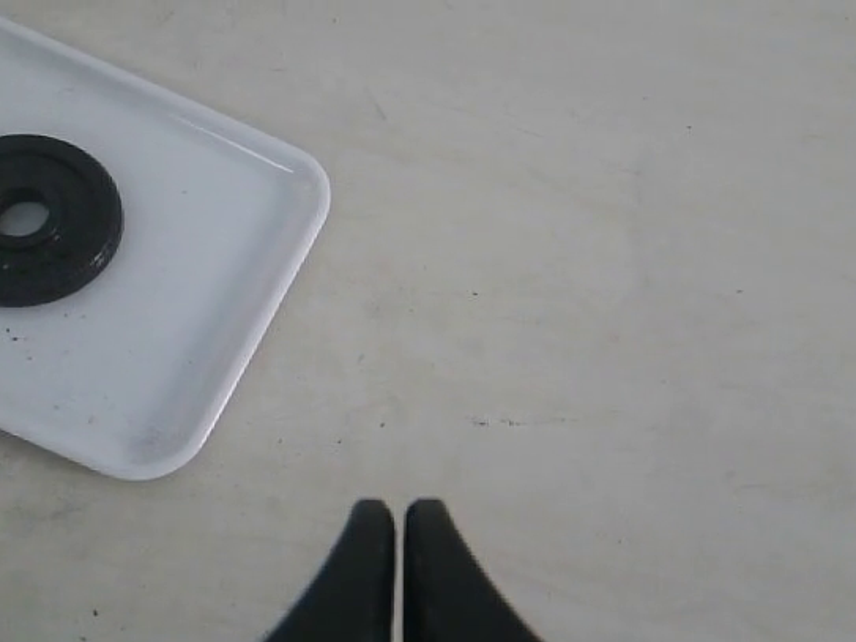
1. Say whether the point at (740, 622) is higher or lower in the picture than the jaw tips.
The point at (740, 622) is lower in the picture.
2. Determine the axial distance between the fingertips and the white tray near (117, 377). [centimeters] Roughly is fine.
The white tray near (117, 377): 24 cm.
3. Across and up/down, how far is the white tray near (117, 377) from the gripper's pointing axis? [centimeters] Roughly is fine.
You'd move 14 cm left and 7 cm down.
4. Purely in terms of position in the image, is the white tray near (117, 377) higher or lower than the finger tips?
The white tray near (117, 377) is higher in the image.
